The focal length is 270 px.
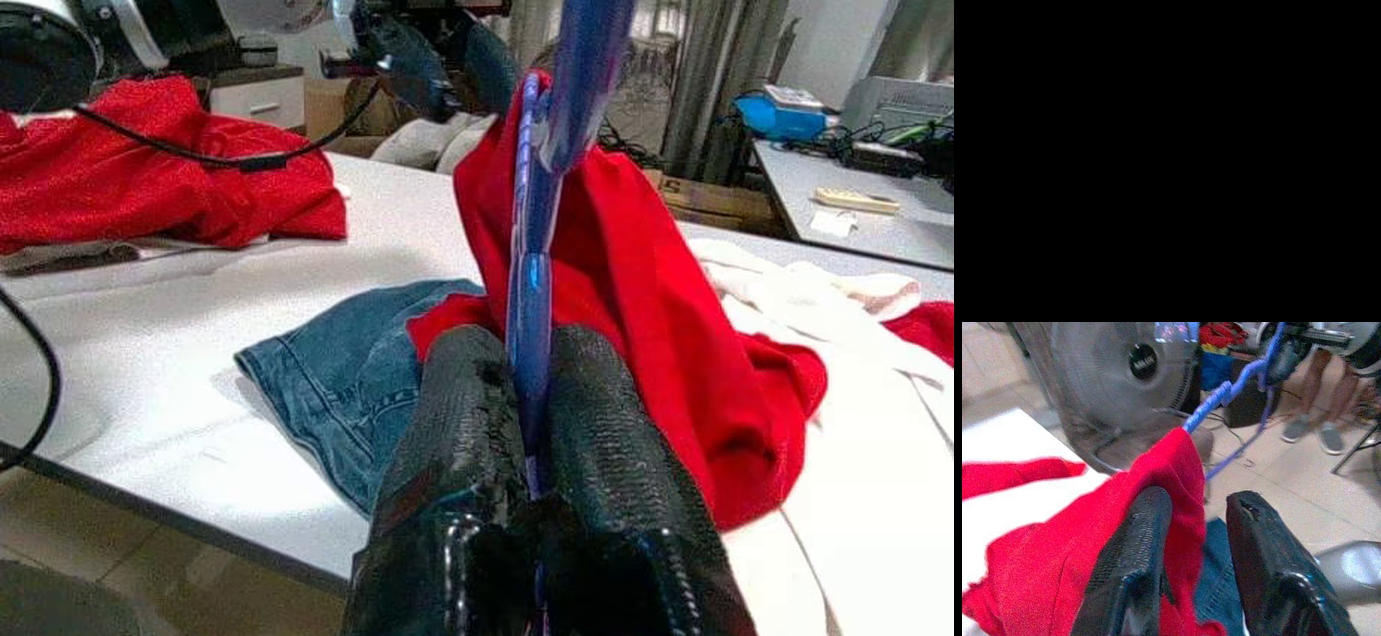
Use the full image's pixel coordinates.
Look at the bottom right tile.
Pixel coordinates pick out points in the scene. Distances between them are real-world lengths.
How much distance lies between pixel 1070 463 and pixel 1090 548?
0.410 metres

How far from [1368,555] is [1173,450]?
403mm

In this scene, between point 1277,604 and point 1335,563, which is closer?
point 1277,604

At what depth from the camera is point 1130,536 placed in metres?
0.066

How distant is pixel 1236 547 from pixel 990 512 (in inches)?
13.58

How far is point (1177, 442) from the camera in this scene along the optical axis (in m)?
0.118

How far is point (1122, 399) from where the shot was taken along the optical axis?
83.5cm

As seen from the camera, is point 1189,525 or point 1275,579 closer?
point 1275,579

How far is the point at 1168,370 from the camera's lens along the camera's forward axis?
87.9cm

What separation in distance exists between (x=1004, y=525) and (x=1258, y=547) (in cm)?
33.3

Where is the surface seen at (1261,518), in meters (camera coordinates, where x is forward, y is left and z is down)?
(0.075, -0.025, 0.010)

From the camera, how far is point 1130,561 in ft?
0.198

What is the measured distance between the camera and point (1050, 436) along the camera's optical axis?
1.855ft

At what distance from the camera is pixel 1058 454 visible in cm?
52.0

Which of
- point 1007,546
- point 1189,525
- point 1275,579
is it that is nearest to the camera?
point 1275,579

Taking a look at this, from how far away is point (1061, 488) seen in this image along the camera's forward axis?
1.255 feet

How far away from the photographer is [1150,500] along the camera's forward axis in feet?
0.261

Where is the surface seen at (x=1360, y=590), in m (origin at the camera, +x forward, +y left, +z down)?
(0.371, -0.261, 0.153)

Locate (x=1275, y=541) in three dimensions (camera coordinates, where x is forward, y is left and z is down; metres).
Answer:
(0.066, -0.025, 0.015)

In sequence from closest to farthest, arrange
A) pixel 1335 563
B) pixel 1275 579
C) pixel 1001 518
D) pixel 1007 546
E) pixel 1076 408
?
pixel 1275 579 → pixel 1007 546 → pixel 1001 518 → pixel 1335 563 → pixel 1076 408

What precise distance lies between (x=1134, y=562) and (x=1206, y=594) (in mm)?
203

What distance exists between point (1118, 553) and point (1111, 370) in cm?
79.0

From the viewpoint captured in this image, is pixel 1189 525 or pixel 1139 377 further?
pixel 1139 377
